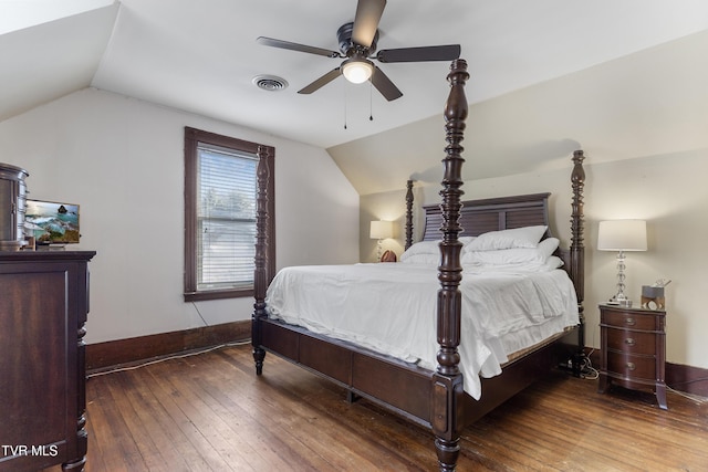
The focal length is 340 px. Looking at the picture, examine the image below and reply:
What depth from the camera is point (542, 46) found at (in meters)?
2.32

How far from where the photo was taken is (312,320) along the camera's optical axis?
8.46 ft

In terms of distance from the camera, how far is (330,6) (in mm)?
1978

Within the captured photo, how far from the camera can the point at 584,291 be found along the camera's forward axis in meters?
3.26

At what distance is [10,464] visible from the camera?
133cm

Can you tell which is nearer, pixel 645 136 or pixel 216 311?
pixel 645 136

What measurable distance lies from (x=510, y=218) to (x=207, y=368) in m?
3.39

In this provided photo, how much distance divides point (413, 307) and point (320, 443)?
3.11 feet

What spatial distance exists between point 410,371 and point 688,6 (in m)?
2.53

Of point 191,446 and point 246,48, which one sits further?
point 246,48

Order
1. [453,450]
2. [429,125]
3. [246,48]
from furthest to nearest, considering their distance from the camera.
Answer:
[429,125] > [246,48] > [453,450]

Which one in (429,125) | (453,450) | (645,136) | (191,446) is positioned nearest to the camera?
(453,450)

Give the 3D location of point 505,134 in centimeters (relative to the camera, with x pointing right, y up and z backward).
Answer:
(153, 103, -347)

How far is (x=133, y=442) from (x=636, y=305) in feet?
12.5

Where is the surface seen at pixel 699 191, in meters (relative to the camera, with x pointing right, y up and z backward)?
(2.74, 0.35, -2.71)

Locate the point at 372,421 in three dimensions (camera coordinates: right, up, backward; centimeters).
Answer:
(12, -120, -221)

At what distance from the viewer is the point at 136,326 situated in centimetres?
327

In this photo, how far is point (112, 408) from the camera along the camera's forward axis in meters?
2.36

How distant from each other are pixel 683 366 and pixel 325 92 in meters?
3.75

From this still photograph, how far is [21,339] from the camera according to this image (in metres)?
1.35

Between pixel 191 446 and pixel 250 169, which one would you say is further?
pixel 250 169

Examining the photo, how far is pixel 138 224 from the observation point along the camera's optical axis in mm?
3324

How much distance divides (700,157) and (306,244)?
4031mm
